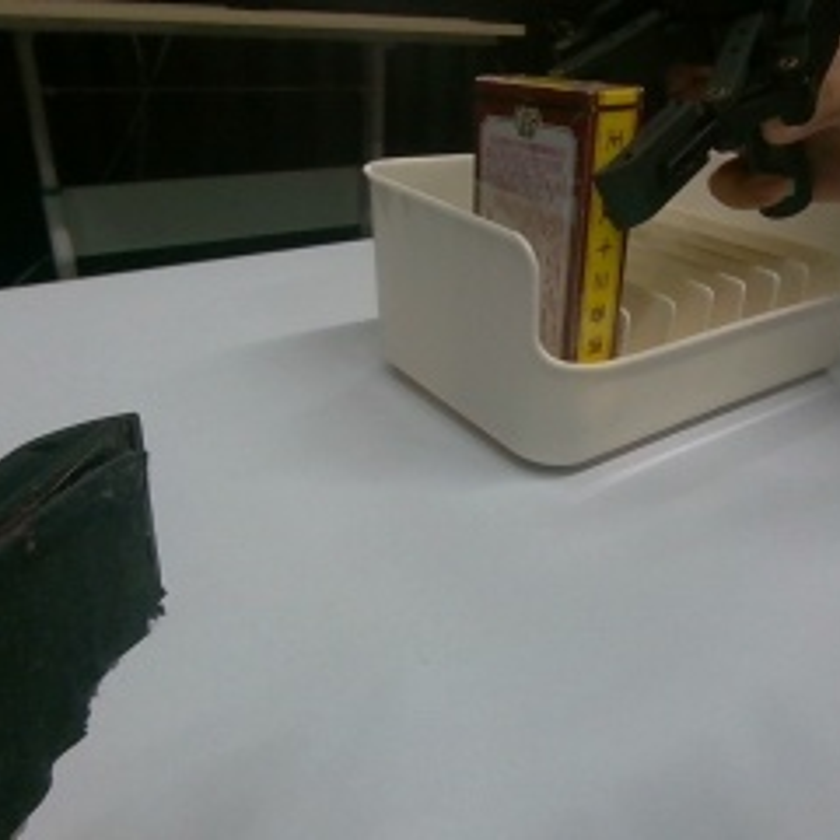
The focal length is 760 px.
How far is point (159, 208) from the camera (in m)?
1.745
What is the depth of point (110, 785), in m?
0.166
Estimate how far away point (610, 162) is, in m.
0.238
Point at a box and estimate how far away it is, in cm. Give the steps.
Position in the image: (551, 190)
Endpoints: (547, 347), (559, 77)
Size in pixels = √((559 − 547)² + (347 − 77)²) = 270 px
True size ≈ 8.9 cm
Distance = focal length × true size / size in pixels = 760 × 8.9 / 270 = 25.1 cm
